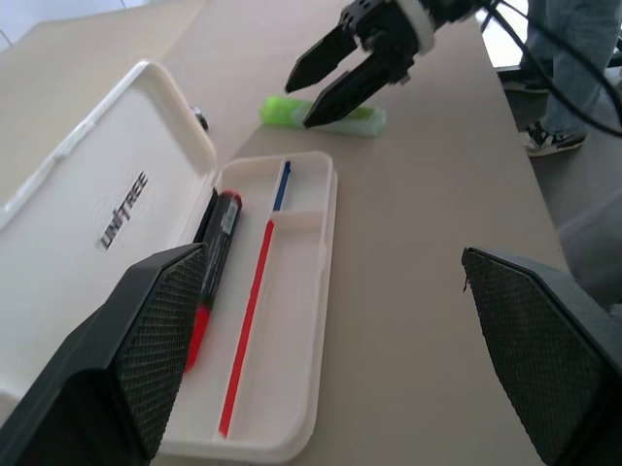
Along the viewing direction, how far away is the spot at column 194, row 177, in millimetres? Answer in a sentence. The distance between the lens and the spot at column 194, row 177 is 261 millimetres.
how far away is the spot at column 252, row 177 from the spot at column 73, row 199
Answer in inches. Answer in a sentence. The straight-line distance between the spot at column 73, row 199 and the spot at column 252, row 177 is 5.1 inches.
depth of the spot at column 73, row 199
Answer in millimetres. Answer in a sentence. The camera is separated from the spot at column 73, row 199 by 168 millimetres.
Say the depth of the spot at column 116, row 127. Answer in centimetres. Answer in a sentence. The spot at column 116, row 127 has a depth from the camera of 19.8 centimetres.
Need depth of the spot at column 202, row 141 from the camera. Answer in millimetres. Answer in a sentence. The camera is separated from the spot at column 202, row 141 by 264 millimetres.
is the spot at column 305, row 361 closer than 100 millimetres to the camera no
